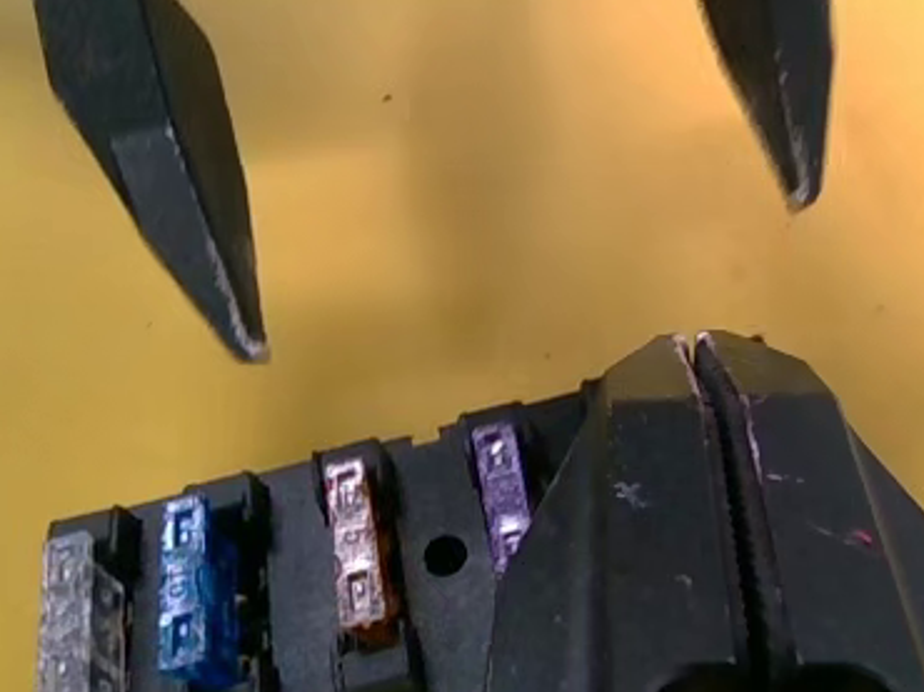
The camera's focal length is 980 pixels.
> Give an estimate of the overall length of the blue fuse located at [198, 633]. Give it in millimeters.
Probably 20mm.
